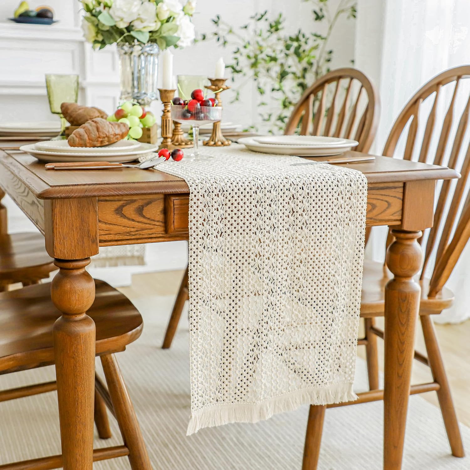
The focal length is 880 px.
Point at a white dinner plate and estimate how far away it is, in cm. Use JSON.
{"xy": [90, 155], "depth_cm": 166.6}
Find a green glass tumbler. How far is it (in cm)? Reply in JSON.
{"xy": [61, 95], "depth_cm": 212.6}
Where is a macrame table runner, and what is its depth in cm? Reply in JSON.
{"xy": [271, 284], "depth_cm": 164.1}
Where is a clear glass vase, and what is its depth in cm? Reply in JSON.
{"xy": [138, 72], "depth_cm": 213.2}
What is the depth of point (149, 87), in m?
2.155
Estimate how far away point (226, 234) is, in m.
1.590
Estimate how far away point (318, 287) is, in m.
1.682
